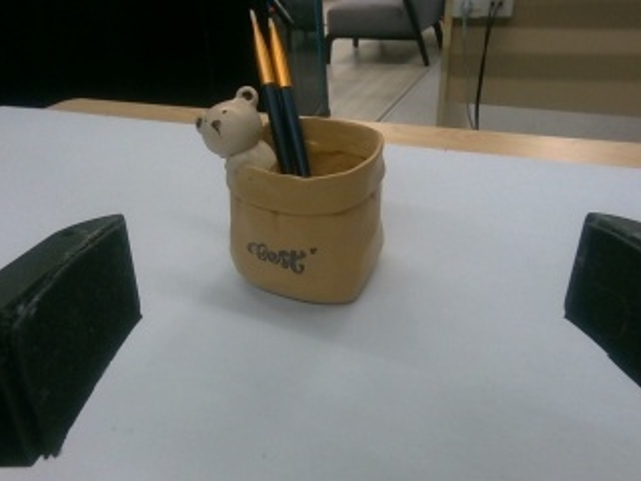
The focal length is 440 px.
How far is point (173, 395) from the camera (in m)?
0.192
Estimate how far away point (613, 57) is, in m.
1.231
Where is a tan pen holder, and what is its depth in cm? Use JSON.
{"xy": [307, 225], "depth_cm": 20.0}
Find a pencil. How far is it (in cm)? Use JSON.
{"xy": [277, 53], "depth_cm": 23.2}
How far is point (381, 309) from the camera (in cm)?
22.5
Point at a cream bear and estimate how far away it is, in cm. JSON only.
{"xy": [231, 123], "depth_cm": 18.9}
